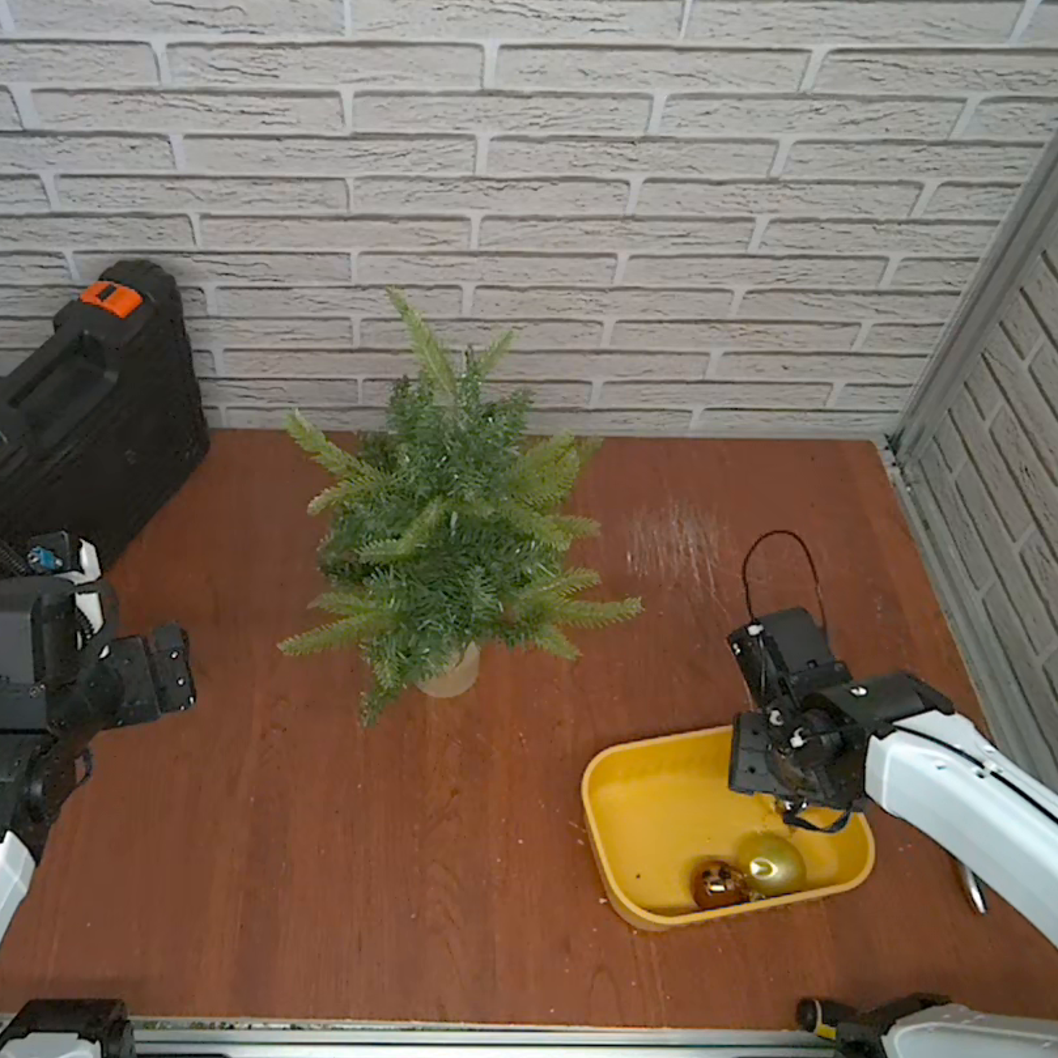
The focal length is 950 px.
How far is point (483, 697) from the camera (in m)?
0.997
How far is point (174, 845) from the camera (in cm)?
89.6
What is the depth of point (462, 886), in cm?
87.2
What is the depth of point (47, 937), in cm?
84.1
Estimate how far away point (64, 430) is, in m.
0.919
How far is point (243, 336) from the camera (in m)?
1.165
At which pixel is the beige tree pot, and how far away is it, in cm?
(463, 674), 97.0 cm
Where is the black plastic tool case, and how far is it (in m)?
(84, 432), 0.935 m
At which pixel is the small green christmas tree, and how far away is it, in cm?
(436, 542), 82.8 cm
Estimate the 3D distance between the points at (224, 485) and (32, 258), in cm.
34.0
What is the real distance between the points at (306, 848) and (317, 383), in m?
0.589
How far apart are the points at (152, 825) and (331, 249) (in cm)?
64.1
